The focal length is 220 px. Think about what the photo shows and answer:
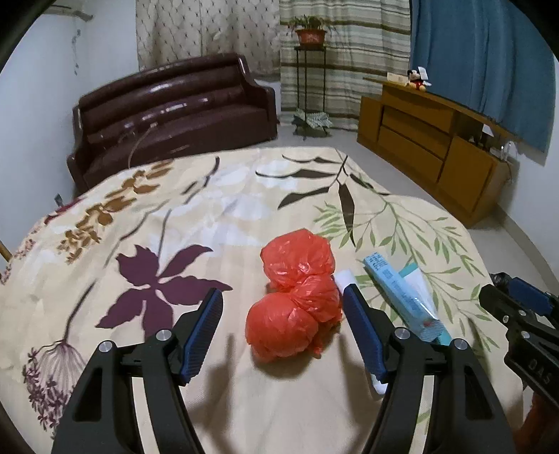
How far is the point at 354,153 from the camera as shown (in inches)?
68.97

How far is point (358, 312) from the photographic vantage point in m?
0.088

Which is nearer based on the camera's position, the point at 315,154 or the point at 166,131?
the point at 315,154

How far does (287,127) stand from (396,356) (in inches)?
101.46

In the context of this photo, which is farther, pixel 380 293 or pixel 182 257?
pixel 182 257

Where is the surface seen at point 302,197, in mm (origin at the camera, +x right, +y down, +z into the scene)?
(26, -33, 243)

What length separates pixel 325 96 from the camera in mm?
1942

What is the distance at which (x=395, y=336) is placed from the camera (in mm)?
67

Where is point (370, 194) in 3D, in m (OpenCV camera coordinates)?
(0.117, -0.043, 0.263)

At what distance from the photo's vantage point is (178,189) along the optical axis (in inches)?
11.61

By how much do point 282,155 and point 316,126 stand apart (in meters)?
1.859

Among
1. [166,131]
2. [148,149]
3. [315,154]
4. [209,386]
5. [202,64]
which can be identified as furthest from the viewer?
[202,64]

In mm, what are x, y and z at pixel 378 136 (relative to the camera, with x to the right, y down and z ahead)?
(843, -790, 1630)

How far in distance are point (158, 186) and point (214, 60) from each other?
223.2 cm

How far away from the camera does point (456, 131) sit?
0.917 metres

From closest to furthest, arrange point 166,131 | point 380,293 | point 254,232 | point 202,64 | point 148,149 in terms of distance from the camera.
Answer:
1. point 380,293
2. point 254,232
3. point 148,149
4. point 166,131
5. point 202,64

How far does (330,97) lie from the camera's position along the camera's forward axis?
1.954 meters

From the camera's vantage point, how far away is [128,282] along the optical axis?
0.162 metres

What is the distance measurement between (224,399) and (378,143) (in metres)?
1.979

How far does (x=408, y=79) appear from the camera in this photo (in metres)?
1.206

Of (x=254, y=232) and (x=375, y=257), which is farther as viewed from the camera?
(x=254, y=232)

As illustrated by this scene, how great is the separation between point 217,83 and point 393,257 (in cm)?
239.2

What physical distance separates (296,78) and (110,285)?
245.4cm
